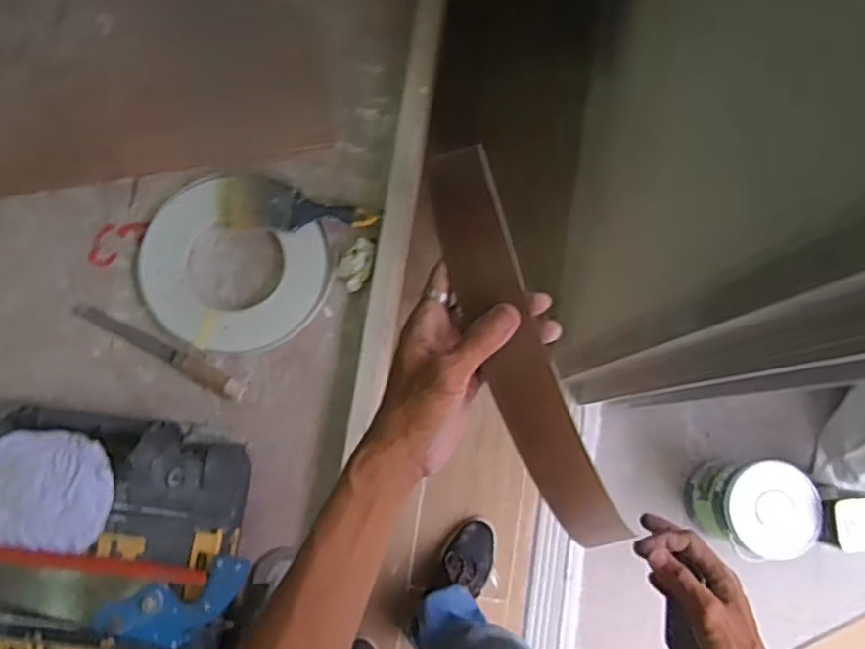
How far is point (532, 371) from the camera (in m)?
0.423
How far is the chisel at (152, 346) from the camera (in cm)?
99.7
